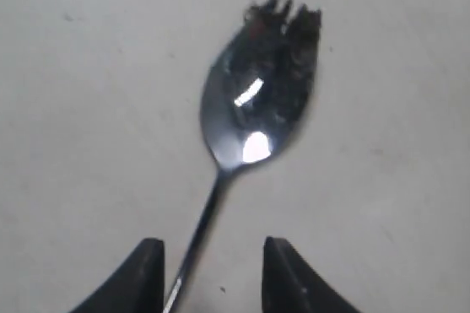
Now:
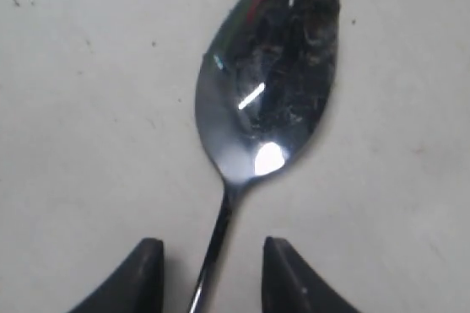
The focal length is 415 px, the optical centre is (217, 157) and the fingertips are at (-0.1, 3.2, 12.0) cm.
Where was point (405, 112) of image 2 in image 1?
[367, 120]
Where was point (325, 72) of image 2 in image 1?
[305, 85]
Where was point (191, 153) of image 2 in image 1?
[192, 141]
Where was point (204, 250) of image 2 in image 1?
[195, 223]
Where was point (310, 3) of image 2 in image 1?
[298, 33]
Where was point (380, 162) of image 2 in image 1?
[345, 158]
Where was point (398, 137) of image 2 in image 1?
[361, 139]
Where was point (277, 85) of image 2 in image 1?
[267, 92]
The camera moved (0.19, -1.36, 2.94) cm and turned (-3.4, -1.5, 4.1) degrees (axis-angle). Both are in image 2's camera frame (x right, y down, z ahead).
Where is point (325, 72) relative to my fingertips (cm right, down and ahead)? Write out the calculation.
In image 1: (305, 85)
Lens distortion: small
Corrected for the turn = (305, 85) rotated by (3.4, 1.5, -4.1) degrees = (311, 52)
Shift in y = 52 - 72 = -20 px
Pixels from centre = 52 - 157 = -105 px
Depth = (focal length * move down - pixels from centre * move ahead) / shift = (415 * (-1.36) - (-105) * 2.94) / (-20) = (-564.4 - (-308.7)) / (-20) = -255.7 / (-20) = 12.8 cm
Right of the camera = (x - centre x) * depth / focal length = (325 - 217) * 12.8 / 415 = 3.3 cm
Down from the camera = (y - centre y) * depth / focal length = (72 - 157) * 12.8 / 415 = -2.6 cm
Offset = (right, down, depth) - fingertips = (3.3, -2.6, 12.8) - (-0.1, 3.2, 12.0) = (3.4, -5.8, 0.8) cm
If I closed now, would that point be between the fingertips? no
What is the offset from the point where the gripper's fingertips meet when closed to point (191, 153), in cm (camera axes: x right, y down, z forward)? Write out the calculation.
In image 1: (192, 141)
Lens distortion: small
Corrected for the turn = (192, 141) rotated by (3.4, 1.5, -4.1) degrees = (201, 118)
Shift in y = 118 - 153 = -35 px
Pixels from centre = 118 - 157 = -39 px
Depth = (focal length * move down - pixels from centre * move ahead) / shift = (415 * (-1.36) - (-39) * 2.94) / (-35) = (-564.4 - (-114.66)) / (-35) = -449.74 / (-35) = 12.8 cm
Right of the camera = (x - centre x) * depth / focal length = (191 - 217) * 12.8 / 415 = -0.8 cm
Down from the camera = (y - centre y) * depth / focal length = (153 - 157) * 12.8 / 415 = -0.1 cm
Offset = (right, down, depth) - fingertips = (-0.8, -0.1, 12.8) - (-0.1, 3.2, 12.0) = (-0.7, -3.3, 0.8) cm
If I closed now, would that point be between the fingertips? no
